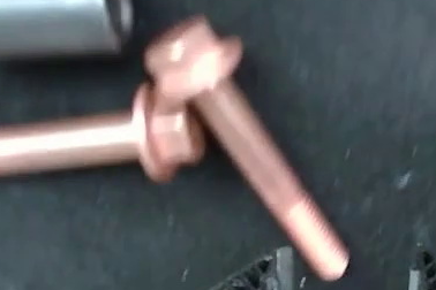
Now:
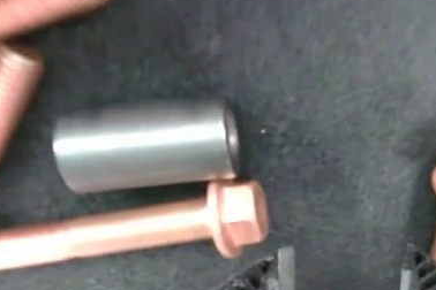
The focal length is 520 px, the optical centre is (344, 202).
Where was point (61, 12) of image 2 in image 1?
out of view
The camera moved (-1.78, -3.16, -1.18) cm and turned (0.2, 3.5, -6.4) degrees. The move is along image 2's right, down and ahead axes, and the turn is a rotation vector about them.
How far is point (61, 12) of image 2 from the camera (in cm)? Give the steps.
Same point in image 1: out of view, so can't triangulate
Estimated depth ≈ 10.7 cm
